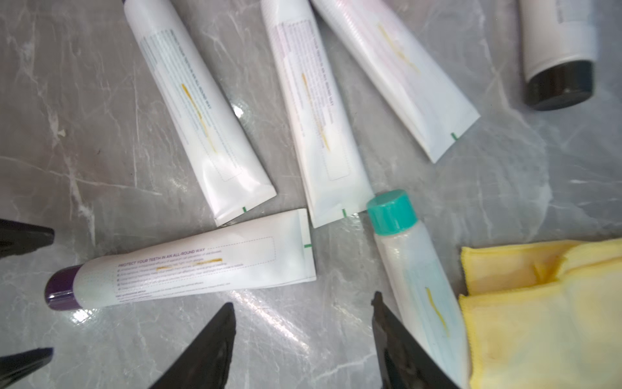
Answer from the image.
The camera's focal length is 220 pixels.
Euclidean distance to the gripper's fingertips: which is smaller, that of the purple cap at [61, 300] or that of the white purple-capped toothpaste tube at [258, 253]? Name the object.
the white purple-capped toothpaste tube
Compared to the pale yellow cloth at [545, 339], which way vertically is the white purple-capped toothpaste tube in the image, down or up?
up
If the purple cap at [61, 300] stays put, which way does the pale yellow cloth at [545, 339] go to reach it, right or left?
left
